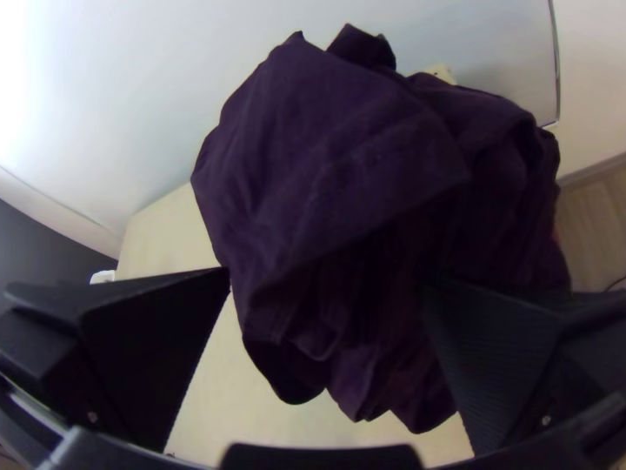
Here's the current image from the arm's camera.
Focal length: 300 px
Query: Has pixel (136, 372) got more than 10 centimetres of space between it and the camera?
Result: no
